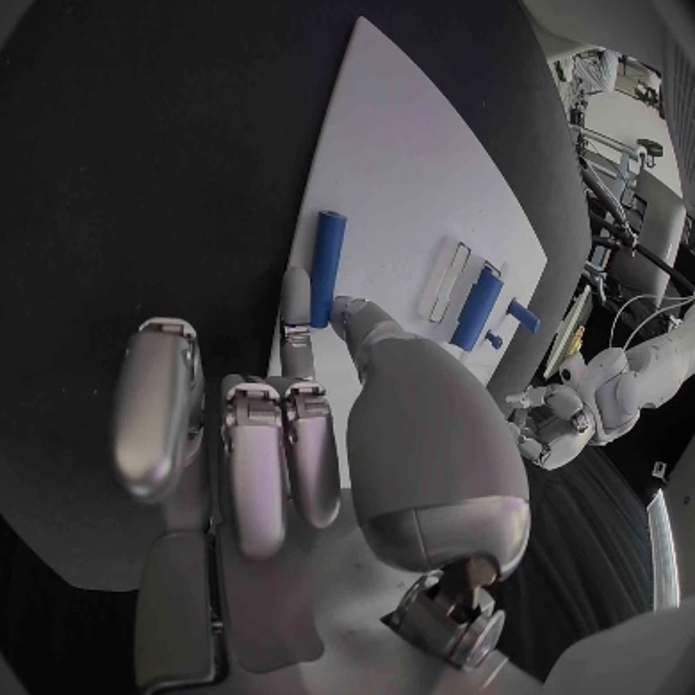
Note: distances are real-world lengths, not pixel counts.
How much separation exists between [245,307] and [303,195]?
58 millimetres

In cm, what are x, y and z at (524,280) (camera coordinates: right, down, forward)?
(24.5, -7.4, 27.4)

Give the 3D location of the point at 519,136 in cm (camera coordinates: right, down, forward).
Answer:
(16.5, -16.1, 16.1)

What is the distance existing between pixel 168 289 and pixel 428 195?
16.1cm

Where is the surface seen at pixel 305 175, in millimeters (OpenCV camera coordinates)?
(-20, -69, 107)

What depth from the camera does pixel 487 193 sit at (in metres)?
0.17

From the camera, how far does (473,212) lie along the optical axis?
17.1 cm

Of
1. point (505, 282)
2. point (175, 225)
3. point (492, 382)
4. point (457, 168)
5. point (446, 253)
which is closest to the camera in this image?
point (175, 225)

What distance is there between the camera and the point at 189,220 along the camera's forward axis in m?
0.09

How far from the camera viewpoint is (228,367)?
135 millimetres

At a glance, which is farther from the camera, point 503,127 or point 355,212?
point 503,127

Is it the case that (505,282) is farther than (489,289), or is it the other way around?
(505,282)

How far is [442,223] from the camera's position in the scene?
161 millimetres

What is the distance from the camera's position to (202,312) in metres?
0.11

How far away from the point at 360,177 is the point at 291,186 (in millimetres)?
38

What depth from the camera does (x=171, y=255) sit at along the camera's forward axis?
92 millimetres

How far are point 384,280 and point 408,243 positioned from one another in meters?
0.03

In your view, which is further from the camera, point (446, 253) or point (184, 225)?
point (446, 253)

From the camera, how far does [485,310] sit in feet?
0.60

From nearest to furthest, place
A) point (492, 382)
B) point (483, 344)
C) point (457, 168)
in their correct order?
point (457, 168) < point (483, 344) < point (492, 382)

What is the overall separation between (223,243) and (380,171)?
0.294 feet

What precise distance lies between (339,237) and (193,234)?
0.238 feet

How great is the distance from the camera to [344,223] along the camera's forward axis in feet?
0.38
